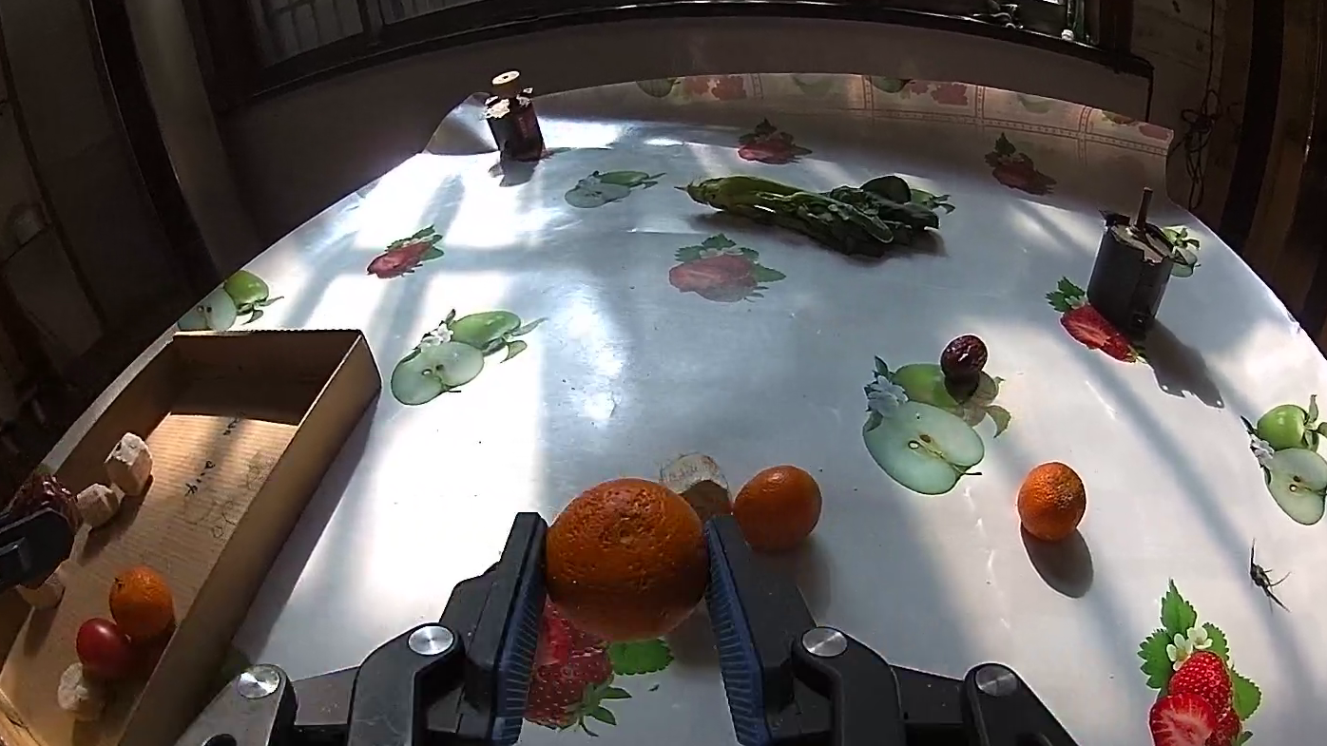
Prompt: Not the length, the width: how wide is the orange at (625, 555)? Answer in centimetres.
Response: 3.1 cm

